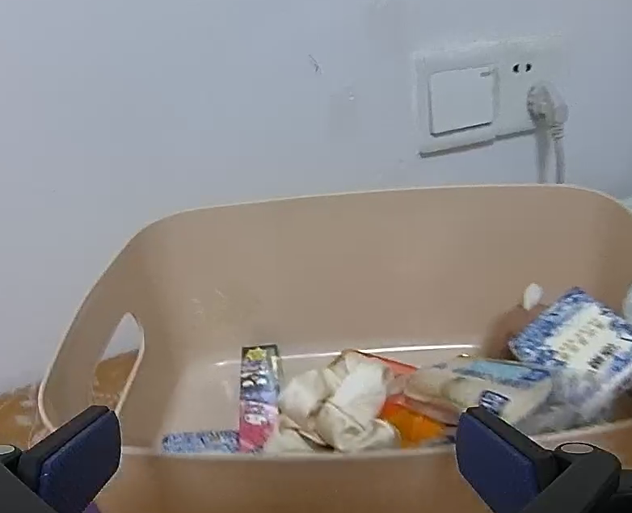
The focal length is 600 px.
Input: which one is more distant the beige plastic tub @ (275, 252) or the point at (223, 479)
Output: That would be the beige plastic tub @ (275, 252).
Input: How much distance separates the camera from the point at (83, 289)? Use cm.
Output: I'd say 41 centimeters.
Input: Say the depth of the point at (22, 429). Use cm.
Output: Depth: 37 centimeters.
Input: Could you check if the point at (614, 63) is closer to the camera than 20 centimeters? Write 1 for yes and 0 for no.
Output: 0
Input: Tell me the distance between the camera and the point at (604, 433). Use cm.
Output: About 18 centimeters from the camera.
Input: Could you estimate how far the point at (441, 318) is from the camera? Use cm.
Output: It's 40 centimeters away.
